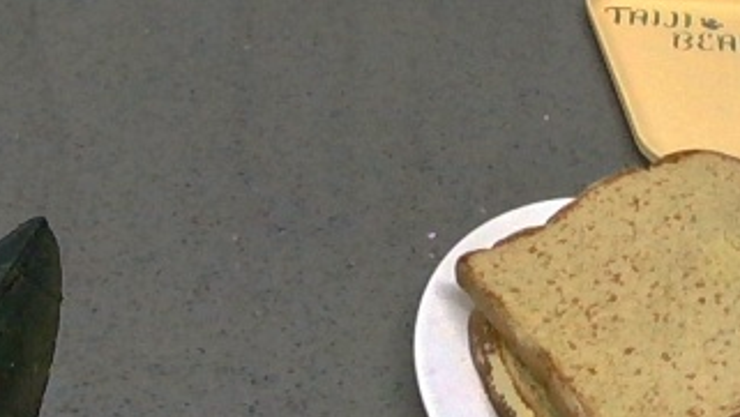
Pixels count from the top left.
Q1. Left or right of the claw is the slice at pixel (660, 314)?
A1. Right

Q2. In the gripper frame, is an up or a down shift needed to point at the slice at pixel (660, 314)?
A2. Down

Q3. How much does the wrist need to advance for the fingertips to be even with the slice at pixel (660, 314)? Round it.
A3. About 19 cm

